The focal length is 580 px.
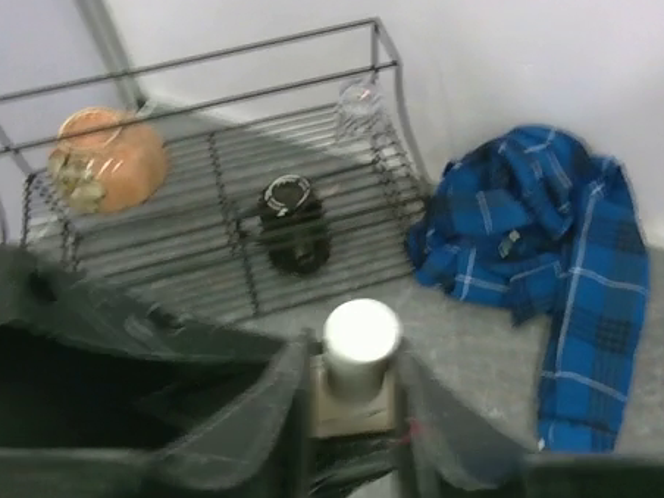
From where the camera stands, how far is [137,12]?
2.787ft

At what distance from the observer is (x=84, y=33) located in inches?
34.15

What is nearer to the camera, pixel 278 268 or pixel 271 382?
pixel 271 382

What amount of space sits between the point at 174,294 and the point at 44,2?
0.433 m

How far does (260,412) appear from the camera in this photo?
94mm

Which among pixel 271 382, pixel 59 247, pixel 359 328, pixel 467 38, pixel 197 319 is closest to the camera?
pixel 271 382

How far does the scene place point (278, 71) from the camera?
0.828 meters

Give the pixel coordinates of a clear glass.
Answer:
(360,106)

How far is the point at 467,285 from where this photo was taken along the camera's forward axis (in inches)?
26.80

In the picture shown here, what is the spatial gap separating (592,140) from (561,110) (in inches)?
2.23

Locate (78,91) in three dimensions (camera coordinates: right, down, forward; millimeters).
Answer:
(-381, -237, 889)

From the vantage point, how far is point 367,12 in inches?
27.27

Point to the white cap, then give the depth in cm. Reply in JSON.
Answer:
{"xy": [360, 332], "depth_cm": 12.8}

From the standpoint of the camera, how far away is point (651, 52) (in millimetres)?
584

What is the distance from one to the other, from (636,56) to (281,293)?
0.485 meters

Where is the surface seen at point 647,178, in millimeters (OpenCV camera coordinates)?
(398, -89, 706)

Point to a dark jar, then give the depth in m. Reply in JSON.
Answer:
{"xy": [291, 221], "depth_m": 0.663}

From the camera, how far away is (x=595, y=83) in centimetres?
63.8

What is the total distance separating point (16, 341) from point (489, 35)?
63.4 cm

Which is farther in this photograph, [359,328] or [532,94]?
[532,94]
